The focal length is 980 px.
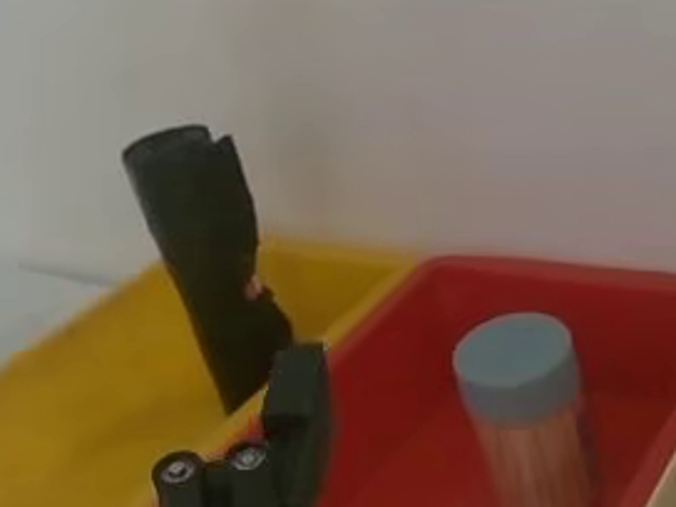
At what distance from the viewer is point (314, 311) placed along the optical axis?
0.57 metres

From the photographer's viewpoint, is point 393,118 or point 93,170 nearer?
point 393,118

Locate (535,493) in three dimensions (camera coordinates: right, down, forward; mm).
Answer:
(81, 98, 403)

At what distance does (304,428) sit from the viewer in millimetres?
162

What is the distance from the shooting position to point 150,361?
593mm

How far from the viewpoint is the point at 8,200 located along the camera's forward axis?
2.661 feet

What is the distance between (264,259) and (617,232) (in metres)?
0.21

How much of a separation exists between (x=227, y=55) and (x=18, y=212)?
31.6 cm

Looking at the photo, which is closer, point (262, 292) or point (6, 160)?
point (262, 292)

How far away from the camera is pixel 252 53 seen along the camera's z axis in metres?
0.56

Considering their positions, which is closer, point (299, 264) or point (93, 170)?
point (299, 264)

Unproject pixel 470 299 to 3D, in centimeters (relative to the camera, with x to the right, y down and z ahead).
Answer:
(6.8, 2.3, 49.8)

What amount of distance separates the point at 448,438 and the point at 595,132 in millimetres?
163

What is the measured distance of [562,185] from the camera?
18.37 inches

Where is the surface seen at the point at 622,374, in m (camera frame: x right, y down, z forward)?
(0.135, 0.058, 0.458)

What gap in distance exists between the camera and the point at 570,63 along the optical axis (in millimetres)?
430

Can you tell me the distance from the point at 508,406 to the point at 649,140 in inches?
5.47

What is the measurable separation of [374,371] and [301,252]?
102 millimetres

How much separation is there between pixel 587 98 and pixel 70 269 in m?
0.50

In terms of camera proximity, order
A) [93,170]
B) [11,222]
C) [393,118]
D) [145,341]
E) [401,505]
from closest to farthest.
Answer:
[401,505]
[393,118]
[145,341]
[93,170]
[11,222]

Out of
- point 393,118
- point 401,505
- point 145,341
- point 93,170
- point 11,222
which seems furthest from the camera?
point 11,222

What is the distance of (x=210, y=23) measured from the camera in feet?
1.84

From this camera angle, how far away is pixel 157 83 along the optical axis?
61.7 centimetres
